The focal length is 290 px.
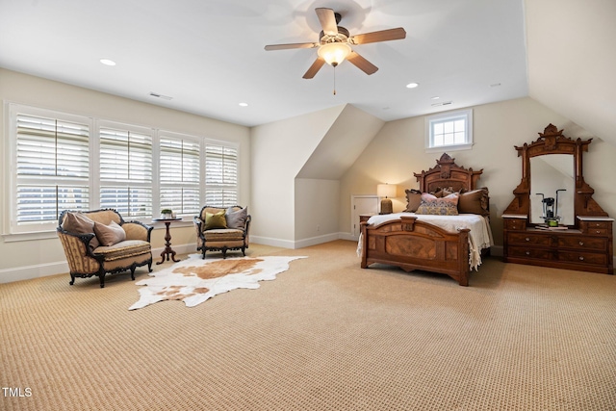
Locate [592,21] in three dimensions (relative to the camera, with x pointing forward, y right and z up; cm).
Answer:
(214, 212, 137)

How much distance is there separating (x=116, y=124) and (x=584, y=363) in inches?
246

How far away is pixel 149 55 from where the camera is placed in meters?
3.40

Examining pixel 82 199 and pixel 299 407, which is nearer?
pixel 299 407

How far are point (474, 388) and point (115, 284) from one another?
157 inches

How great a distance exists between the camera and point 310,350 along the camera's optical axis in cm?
208

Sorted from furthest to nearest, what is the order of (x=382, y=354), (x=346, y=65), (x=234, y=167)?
(x=234, y=167) > (x=346, y=65) > (x=382, y=354)

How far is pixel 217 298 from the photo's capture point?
3127 mm

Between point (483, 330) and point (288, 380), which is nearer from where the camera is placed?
point (288, 380)

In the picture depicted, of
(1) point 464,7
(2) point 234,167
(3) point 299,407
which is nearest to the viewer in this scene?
(3) point 299,407

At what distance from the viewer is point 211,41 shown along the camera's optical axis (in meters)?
3.11

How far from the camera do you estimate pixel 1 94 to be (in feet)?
12.3

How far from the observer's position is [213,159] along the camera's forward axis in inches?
245

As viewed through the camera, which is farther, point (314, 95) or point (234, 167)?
point (234, 167)

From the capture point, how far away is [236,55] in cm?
341

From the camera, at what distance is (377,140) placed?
22.2ft

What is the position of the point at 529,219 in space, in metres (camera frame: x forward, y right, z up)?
(4.94, 3.81, -0.25)

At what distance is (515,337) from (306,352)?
1.65 metres

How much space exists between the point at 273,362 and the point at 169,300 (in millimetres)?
1690

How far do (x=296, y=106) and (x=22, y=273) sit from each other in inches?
190

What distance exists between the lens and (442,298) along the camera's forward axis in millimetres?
3113

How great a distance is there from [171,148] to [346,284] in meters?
4.20

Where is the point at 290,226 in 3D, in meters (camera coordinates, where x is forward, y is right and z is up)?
(6.23, -0.39, -0.46)
